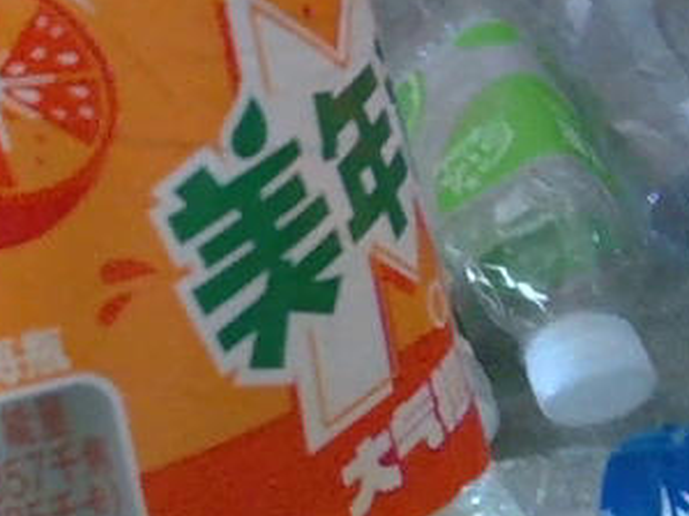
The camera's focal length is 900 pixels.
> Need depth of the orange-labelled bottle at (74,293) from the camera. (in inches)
2.1 inches.
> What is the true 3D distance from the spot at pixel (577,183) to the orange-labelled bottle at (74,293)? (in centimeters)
23.8 centimeters.
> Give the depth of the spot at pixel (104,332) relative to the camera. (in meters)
0.054 meters.
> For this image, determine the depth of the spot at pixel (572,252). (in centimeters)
27.3 centimeters.
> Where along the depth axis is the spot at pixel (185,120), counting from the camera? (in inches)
2.3 inches.
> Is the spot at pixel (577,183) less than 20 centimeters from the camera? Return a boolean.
False
